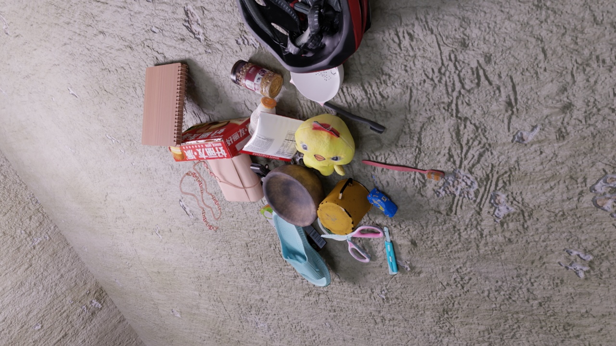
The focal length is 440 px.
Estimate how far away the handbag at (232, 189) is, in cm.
116.6
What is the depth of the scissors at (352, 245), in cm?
111.4
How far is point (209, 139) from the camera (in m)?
1.117
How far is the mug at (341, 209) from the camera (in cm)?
101.7
